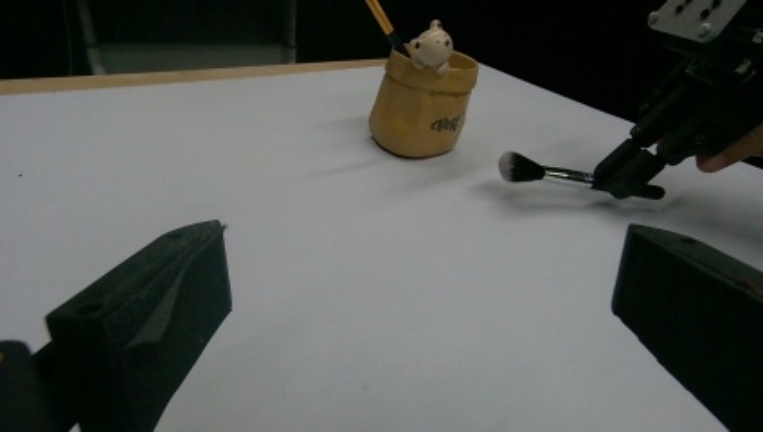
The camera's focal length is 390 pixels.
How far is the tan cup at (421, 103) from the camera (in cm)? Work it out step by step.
Actual size ≈ 7.2 cm
Edges: (405, 155), (433, 68)
Apparent size = sqrt((433 - 405)^2 + (155 - 68)^2) = 91 px
Depth = focal length * actual size / apparent size = 390 * 7.2 / 91 = 30.9 cm
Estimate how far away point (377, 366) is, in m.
0.17
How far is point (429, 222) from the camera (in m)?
0.26
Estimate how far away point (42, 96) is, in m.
0.32
